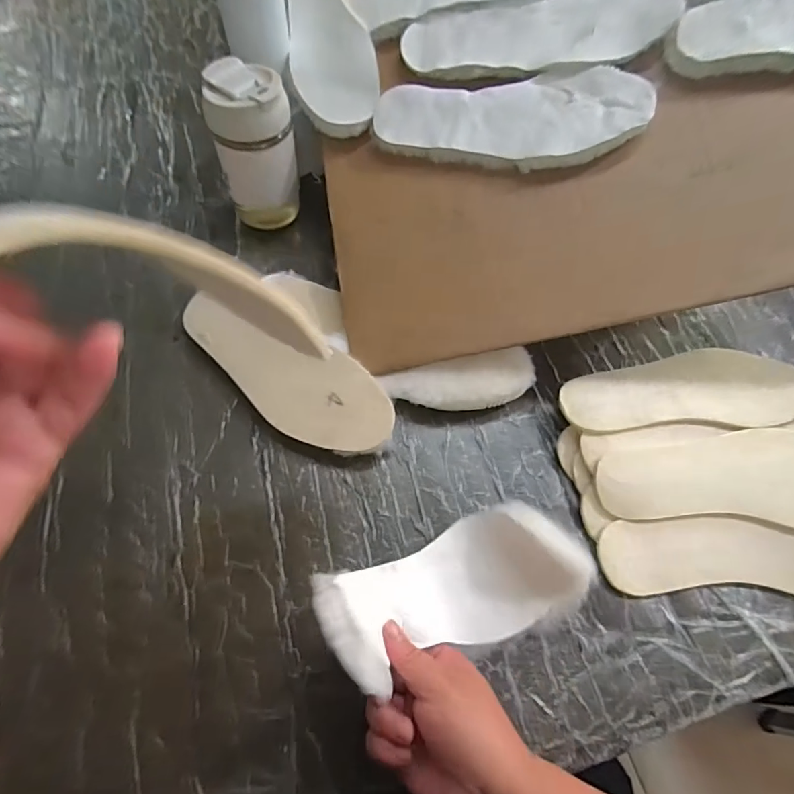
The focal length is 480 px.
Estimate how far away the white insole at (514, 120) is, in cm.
45.4
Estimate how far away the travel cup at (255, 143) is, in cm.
51.7
